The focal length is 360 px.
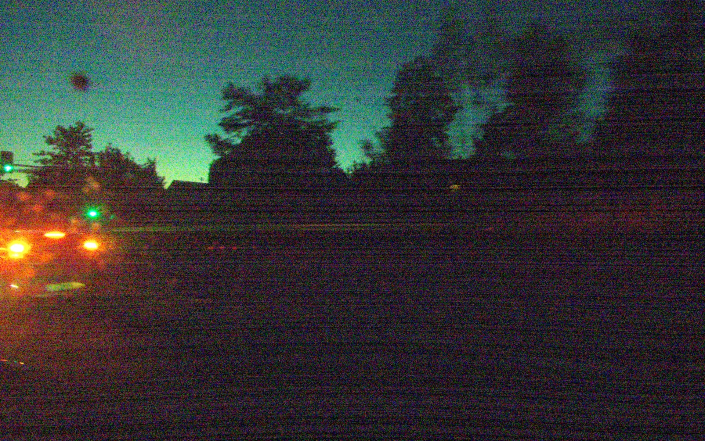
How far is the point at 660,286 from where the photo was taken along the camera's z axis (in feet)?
31.1

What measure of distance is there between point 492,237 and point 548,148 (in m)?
4.58

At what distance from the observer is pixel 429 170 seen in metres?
18.7

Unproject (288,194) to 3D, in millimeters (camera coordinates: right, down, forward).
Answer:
(-4353, -2122, 24217)

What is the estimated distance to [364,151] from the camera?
69.7 feet

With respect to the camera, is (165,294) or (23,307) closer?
(23,307)

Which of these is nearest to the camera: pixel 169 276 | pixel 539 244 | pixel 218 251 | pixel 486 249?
pixel 169 276

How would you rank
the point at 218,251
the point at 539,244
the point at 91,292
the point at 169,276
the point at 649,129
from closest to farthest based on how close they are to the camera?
1. the point at 91,292
2. the point at 169,276
3. the point at 539,244
4. the point at 649,129
5. the point at 218,251

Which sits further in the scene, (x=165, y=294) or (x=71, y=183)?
(x=71, y=183)

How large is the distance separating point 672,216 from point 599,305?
29.6ft

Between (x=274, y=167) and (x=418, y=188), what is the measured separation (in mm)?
10073

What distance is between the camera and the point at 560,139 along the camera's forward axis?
599 inches

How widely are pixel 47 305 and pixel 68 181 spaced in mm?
44379

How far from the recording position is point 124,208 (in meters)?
34.9

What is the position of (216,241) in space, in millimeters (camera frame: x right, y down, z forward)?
(-8127, 836, 21417)

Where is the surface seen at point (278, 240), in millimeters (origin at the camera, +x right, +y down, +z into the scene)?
(-3903, 671, 18952)

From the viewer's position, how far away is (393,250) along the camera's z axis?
49.6 ft

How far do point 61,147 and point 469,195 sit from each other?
4582 centimetres

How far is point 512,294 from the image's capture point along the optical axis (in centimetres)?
874

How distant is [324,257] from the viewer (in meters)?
16.0

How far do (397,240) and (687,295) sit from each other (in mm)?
9379

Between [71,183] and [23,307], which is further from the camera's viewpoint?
[71,183]

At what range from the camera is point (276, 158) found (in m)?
23.6
